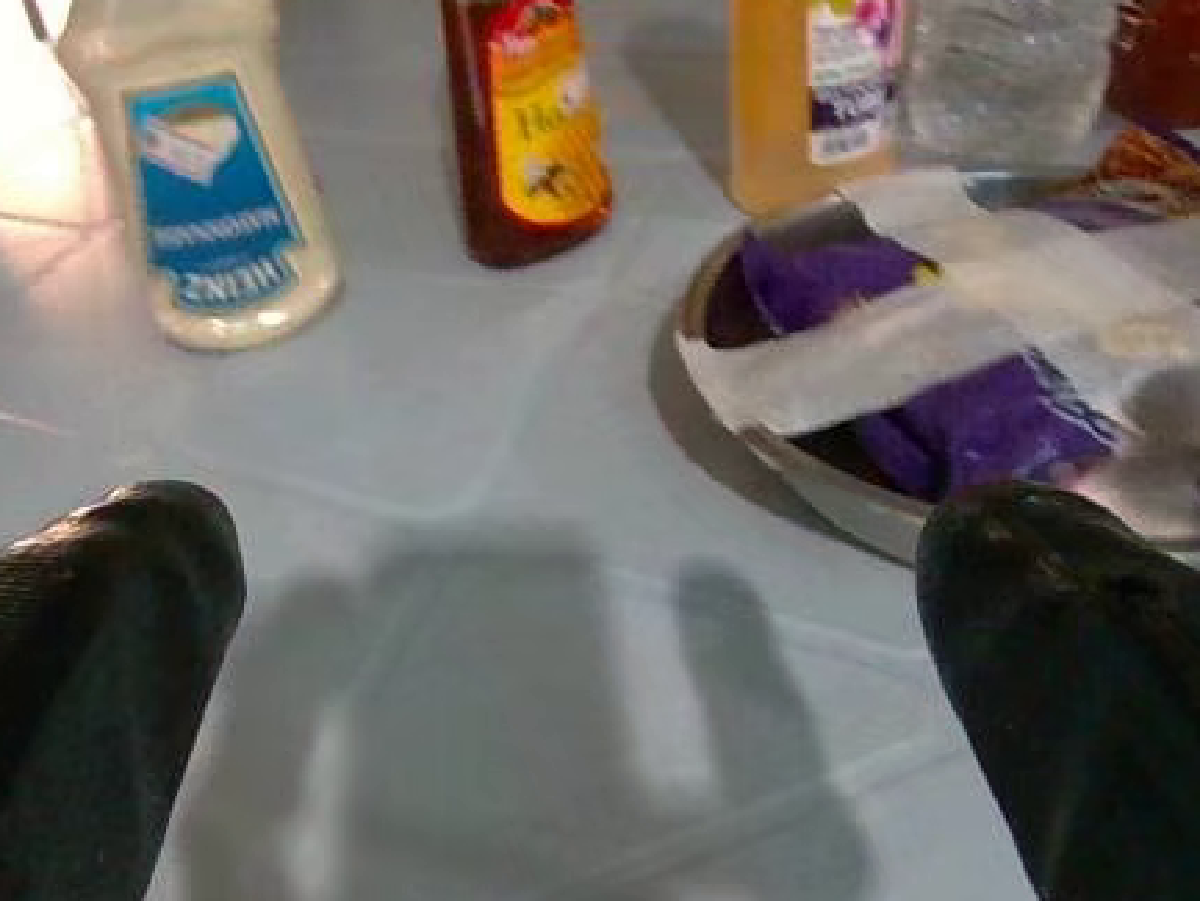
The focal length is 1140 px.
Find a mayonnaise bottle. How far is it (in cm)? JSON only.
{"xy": [164, 48], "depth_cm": 29.6}
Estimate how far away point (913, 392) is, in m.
0.233
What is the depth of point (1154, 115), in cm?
40.1
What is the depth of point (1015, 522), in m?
0.090
